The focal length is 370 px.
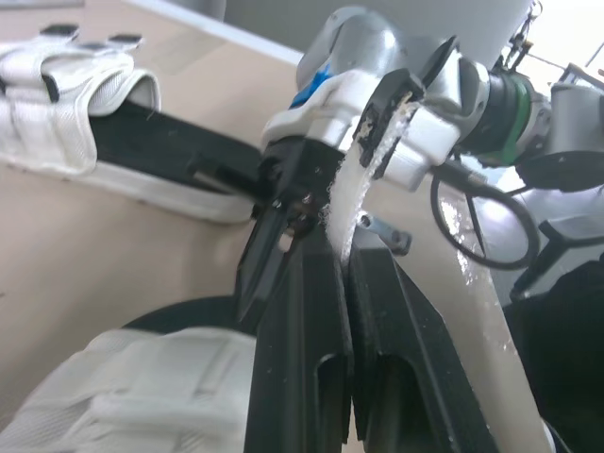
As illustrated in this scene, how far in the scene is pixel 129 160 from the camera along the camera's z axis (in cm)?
24.3

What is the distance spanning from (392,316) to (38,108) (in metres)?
0.25

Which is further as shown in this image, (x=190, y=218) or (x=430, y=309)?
(x=190, y=218)

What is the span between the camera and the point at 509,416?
0.22m

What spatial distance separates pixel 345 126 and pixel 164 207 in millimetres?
155

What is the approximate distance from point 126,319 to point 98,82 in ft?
0.51

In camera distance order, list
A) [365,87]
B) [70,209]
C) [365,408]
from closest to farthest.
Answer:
1. [365,408]
2. [365,87]
3. [70,209]

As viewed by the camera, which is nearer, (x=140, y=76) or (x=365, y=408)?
(x=365, y=408)

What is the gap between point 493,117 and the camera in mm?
266

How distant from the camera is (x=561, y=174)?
286 mm

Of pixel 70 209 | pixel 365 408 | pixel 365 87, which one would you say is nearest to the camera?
pixel 365 408

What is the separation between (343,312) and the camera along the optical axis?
0.209ft

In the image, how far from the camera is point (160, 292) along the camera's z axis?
205 millimetres

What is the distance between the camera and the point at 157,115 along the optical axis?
0.980 feet

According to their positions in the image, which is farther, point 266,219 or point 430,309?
point 266,219

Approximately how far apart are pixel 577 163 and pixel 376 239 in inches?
10.89

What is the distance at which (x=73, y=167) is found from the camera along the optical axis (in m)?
0.24

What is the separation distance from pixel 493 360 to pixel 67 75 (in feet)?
1.08

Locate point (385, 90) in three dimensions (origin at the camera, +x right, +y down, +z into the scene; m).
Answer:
(0.016, -0.028, 0.077)

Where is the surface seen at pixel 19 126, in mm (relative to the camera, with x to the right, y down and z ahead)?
(-175, -59, 224)

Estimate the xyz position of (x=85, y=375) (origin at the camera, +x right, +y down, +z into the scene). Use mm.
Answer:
(-81, 56, 135)

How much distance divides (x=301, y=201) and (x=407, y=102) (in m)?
0.10

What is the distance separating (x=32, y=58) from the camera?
0.689 ft
